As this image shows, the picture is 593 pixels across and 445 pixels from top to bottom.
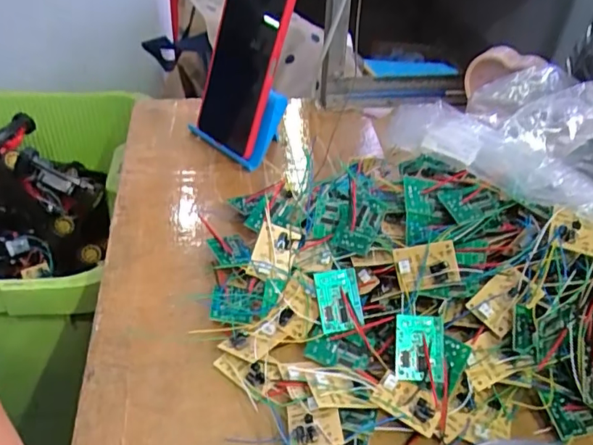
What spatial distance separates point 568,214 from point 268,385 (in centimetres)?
22.3

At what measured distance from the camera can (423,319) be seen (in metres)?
0.345

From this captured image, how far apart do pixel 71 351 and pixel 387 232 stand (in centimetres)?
35.6

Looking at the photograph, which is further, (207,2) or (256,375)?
(207,2)

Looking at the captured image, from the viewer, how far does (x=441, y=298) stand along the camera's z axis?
0.363m

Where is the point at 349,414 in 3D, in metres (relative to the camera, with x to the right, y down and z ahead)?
(0.031, 0.114, 0.320)

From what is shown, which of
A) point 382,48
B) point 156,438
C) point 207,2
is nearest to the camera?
point 156,438

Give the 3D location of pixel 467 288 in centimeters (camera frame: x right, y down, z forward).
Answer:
(11.2, 4.4, 35.7)

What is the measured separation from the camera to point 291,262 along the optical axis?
39.5 centimetres

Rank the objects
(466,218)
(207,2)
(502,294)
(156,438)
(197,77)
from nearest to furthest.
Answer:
(156,438) < (502,294) < (466,218) < (207,2) < (197,77)

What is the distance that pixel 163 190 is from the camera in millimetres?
507

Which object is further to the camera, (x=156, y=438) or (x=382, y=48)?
(x=382, y=48)

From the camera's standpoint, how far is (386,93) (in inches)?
25.41

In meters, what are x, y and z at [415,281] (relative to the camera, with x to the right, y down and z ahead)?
(0.080, 0.039, 0.362)

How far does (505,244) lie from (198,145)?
13.04 inches

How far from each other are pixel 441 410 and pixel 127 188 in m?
0.335

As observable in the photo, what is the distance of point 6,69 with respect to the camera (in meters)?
1.016

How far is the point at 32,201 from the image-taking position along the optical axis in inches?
26.00

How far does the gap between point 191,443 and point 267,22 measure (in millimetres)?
395

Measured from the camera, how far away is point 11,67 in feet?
3.299

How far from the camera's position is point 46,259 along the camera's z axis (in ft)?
1.990

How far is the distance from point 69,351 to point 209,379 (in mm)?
273
